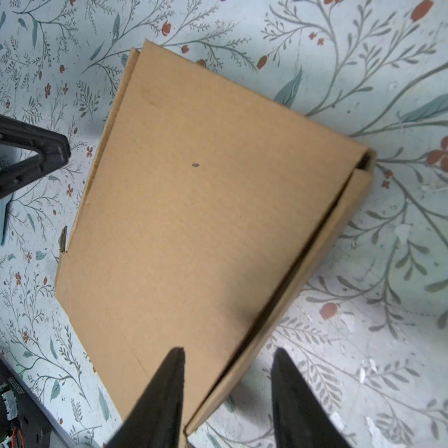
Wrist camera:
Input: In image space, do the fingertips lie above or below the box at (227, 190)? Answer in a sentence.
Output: The fingertips appear below the box at (227, 190) in the picture.
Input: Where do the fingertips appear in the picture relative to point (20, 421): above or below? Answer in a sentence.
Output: In the picture, the fingertips are above point (20, 421).
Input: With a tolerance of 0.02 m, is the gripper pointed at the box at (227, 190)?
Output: no
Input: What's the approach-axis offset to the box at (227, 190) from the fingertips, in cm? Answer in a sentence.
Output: The remaining forward travel before the fingers are even with the box at (227, 190) is 4.6 cm.
